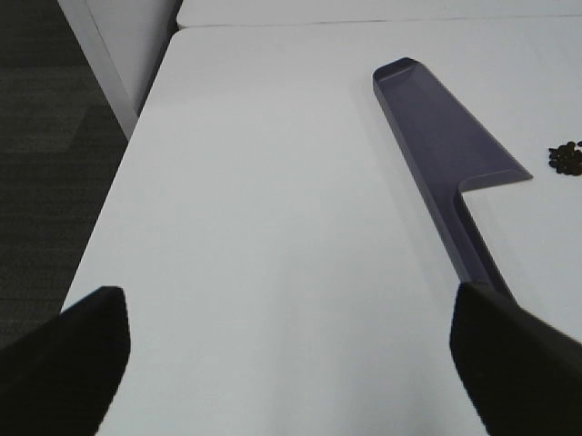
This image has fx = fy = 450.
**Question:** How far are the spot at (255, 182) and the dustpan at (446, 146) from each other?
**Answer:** About 205 mm

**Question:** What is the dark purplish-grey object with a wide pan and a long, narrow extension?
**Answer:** It appears to be a dustpan.

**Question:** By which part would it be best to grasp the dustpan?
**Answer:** By its long, narrow handle.

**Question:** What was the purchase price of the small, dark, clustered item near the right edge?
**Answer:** The photo does not reveal its price.

